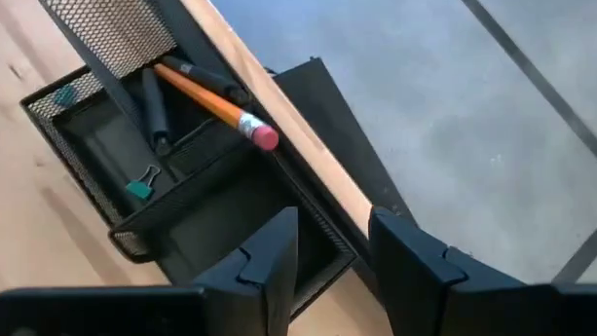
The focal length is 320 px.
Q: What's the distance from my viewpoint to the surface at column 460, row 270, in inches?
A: 2.5
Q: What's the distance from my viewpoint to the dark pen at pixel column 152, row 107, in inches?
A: 8.3
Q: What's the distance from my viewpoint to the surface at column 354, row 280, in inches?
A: 9.4
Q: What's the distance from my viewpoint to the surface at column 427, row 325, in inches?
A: 2.6
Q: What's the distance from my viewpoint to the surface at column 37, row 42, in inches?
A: 9.5
